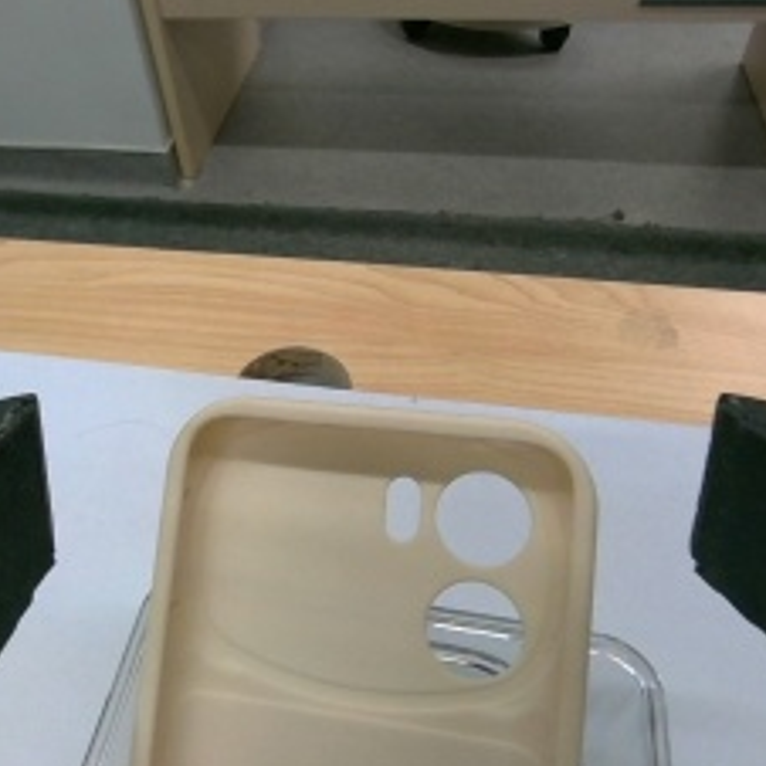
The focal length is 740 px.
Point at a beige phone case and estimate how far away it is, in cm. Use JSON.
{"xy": [299, 693], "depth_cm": 14.2}
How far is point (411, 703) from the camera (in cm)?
13.9
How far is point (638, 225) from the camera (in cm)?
131.4
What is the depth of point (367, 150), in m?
1.537
